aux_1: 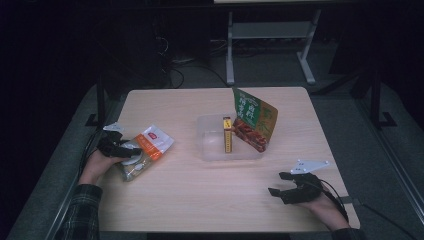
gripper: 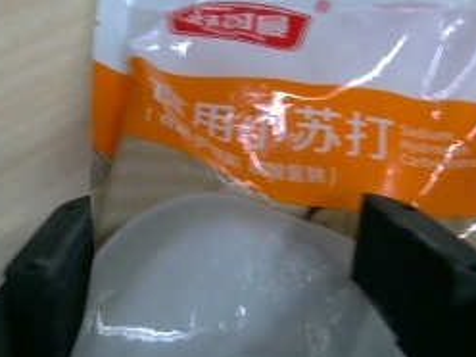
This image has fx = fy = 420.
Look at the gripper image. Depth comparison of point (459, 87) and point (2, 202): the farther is point (459, 87).
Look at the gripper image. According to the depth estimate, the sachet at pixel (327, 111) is 132 millimeters from the camera.
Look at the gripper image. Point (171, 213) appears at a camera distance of 102 millimeters.
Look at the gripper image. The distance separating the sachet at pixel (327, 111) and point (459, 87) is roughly 62 millimeters.
